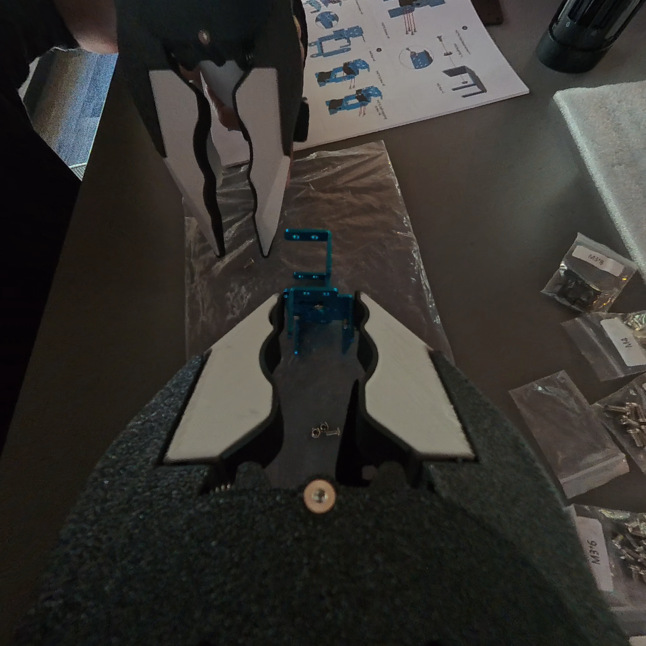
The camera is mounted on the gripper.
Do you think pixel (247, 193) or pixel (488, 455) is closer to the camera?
Pixel (488, 455).
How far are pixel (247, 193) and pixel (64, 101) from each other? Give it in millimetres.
2173 mm.
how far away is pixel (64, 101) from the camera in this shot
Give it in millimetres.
1498 mm.
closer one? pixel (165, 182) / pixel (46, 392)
Pixel (46, 392).
